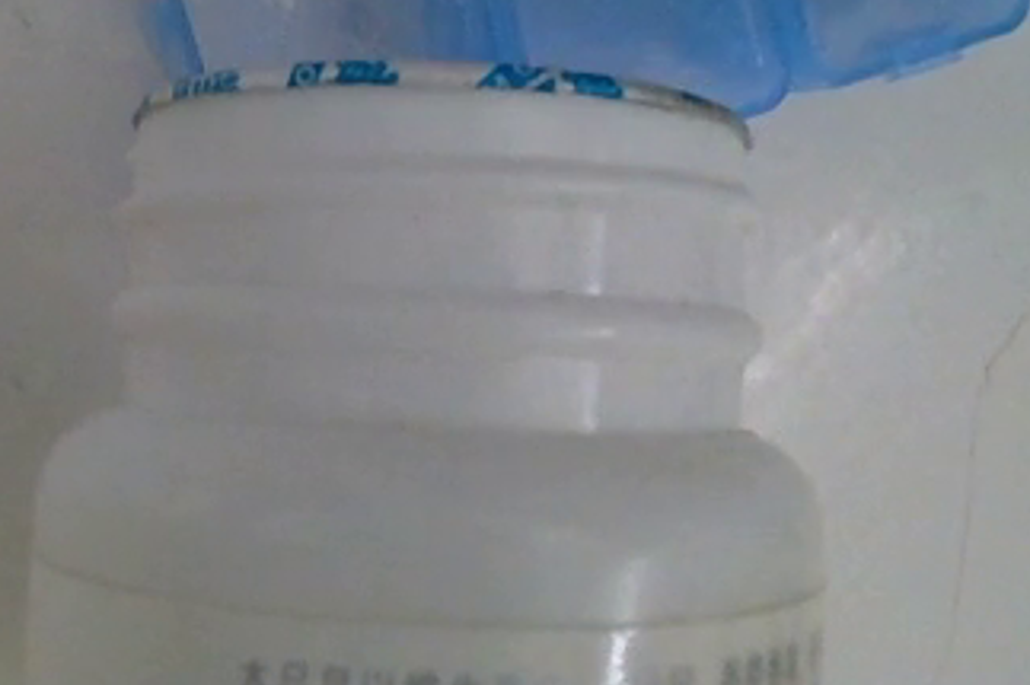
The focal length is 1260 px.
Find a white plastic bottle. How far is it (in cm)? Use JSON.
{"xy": [425, 641], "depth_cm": 5.2}
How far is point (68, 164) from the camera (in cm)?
12.3
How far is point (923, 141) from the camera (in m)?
0.146
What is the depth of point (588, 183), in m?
0.058
